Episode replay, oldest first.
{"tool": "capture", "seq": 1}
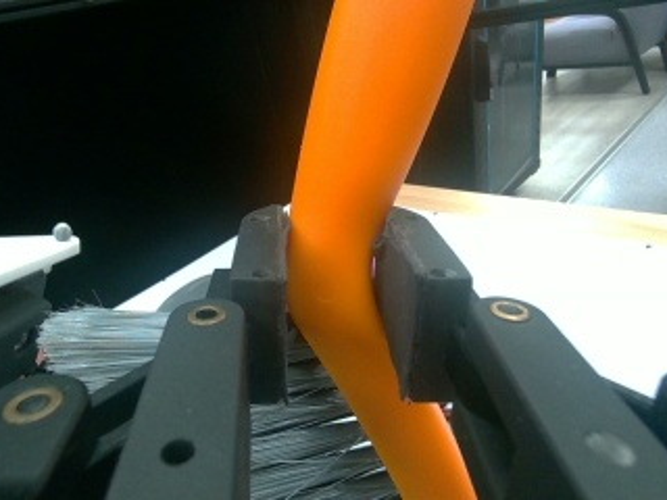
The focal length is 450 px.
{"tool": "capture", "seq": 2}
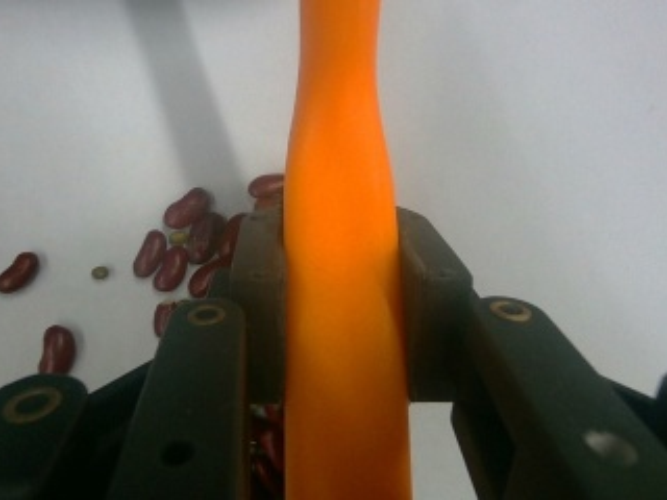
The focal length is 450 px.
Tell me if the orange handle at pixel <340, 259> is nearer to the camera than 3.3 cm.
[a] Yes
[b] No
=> [b]
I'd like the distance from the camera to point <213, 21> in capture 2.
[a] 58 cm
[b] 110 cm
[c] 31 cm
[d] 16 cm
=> [d]
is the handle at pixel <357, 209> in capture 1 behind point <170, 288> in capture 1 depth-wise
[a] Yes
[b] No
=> [b]
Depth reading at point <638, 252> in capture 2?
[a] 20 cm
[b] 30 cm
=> [a]
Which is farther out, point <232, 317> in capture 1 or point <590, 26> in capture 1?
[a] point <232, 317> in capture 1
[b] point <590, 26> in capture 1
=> [b]
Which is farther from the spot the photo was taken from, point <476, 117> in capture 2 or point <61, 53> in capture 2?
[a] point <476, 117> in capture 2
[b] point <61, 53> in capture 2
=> [a]
